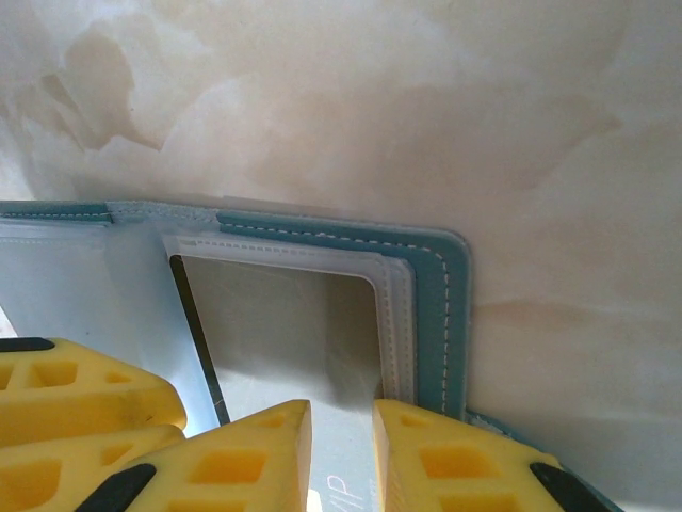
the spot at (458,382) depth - 8.6 cm
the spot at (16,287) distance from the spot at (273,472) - 11.0 cm
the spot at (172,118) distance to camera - 9.6 cm
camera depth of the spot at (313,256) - 8.8 cm
